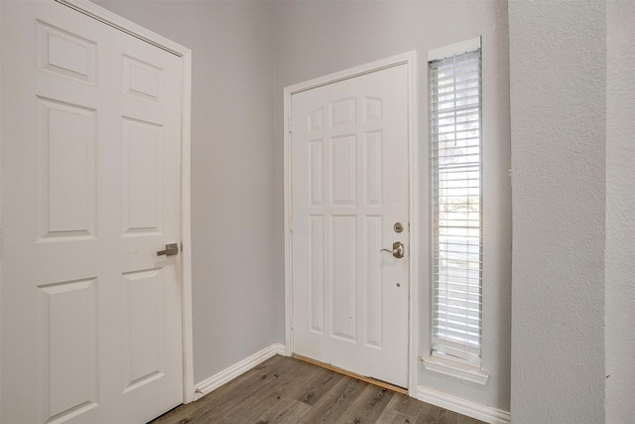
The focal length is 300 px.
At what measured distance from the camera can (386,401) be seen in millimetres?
1841

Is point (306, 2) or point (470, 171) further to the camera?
point (306, 2)

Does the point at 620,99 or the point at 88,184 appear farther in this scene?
the point at 88,184

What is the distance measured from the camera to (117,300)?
5.09 ft

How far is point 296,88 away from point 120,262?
1685 mm

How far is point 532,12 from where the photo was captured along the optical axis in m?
1.03

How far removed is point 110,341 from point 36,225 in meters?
0.65

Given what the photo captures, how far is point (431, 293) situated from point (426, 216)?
1.54 ft

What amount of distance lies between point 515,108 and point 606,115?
0.25 meters

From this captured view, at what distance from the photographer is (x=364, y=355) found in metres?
2.07

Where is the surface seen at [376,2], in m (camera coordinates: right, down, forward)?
(0.39, -1.38, 1.99)

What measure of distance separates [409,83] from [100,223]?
188 cm

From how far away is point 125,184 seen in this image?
5.18 ft

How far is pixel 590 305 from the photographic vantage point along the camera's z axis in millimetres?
931

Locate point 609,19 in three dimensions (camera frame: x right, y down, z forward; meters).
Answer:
(0.86, -0.57, 0.89)

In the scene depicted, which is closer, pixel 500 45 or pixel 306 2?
pixel 500 45

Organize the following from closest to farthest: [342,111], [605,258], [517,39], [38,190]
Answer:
[605,258] < [517,39] < [38,190] < [342,111]

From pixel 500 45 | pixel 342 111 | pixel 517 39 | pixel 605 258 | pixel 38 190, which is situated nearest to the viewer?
pixel 605 258

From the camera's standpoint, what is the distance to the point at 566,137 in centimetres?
97

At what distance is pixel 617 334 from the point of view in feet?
3.12

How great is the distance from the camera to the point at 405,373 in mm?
1907

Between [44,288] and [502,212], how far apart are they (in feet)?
7.30

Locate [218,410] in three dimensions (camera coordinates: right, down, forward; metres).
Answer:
(-0.58, 1.16, 1.77)
